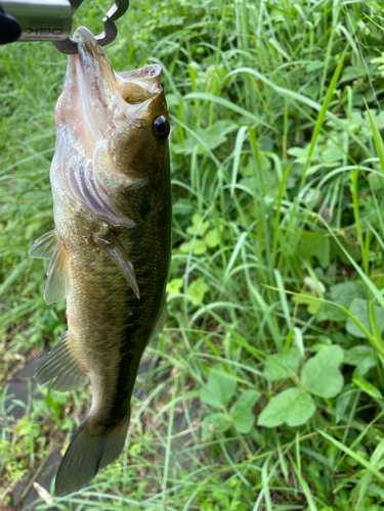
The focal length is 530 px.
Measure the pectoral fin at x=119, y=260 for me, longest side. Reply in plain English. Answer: The actual length of the pectoral fin at x=119, y=260 is close to 45 millimeters.
